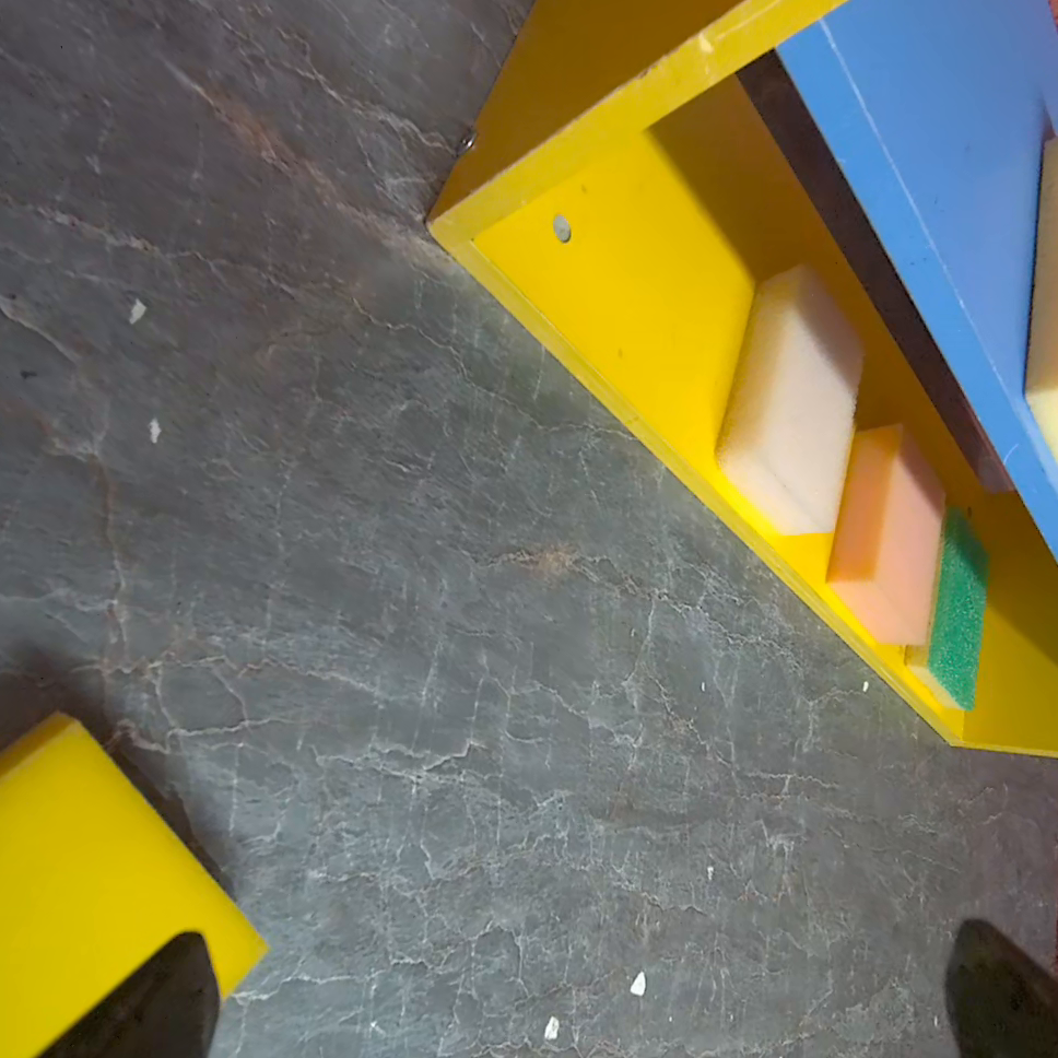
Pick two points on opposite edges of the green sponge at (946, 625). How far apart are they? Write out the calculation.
Physical size ≈ 12.2 cm
Edge pixels: (938, 697), (960, 512)
Size in pixels = √((960 − 938)² + (697 − 512)²) = 186 px
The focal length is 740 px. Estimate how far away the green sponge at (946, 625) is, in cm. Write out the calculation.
Distance from the camera = focal length × physical size ÷ size in pixels = 740 × 12.2 ÷ 186 = 48.5 cm
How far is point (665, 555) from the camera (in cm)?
33.9
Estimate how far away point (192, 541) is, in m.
0.20
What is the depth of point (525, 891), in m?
0.27
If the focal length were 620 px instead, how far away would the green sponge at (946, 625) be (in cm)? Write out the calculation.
Distance from the camera = focal length × physical size ÷ size in pixels = 620 × 12.2 ÷ 186 = 40.7 cm
